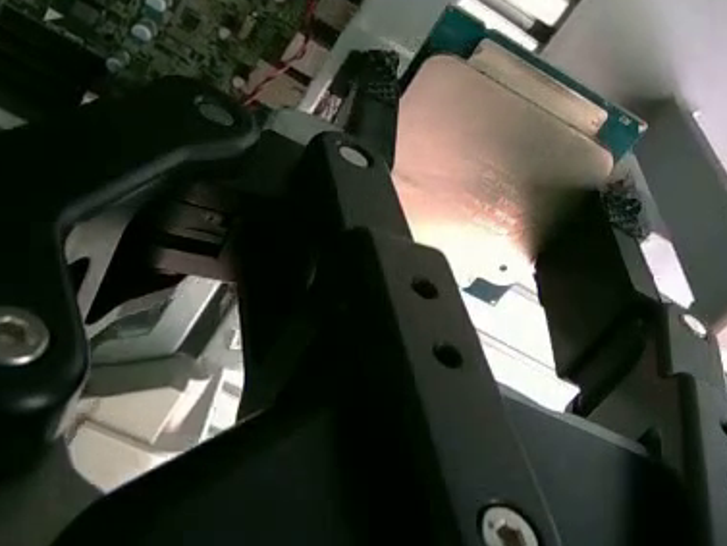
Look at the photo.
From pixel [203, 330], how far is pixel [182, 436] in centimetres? 4
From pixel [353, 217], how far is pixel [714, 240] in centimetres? 20
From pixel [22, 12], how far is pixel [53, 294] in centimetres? 29
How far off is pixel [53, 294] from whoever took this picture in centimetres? 7
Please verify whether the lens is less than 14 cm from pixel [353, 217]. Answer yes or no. yes
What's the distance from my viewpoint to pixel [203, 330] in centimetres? 24
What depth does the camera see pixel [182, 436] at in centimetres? 26
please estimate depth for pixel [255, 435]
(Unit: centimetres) 7
